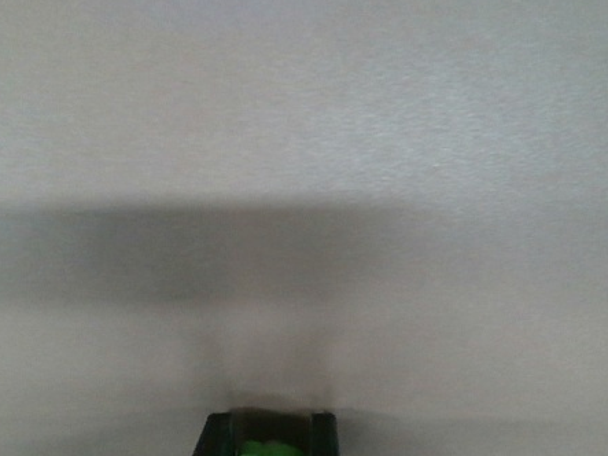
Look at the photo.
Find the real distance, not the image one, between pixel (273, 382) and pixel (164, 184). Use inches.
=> 2.6
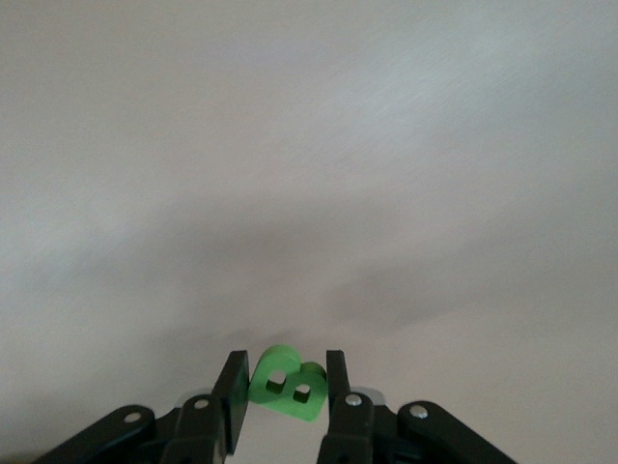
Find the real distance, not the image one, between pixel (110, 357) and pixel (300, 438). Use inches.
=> 5.0
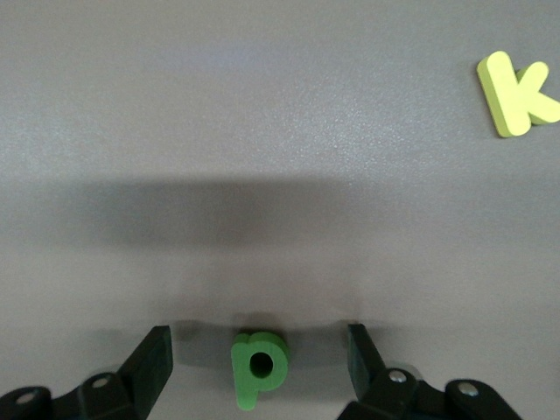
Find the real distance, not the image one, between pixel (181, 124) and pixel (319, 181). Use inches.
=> 2.5
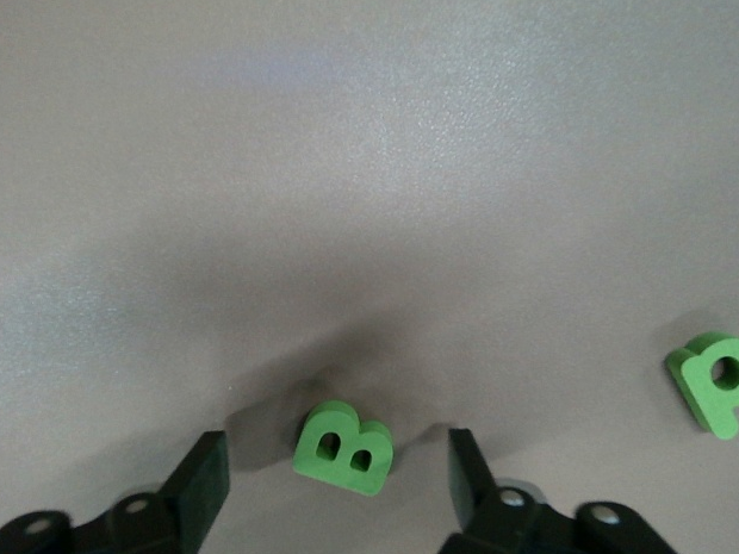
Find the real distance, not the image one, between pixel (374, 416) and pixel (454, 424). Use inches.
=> 1.1
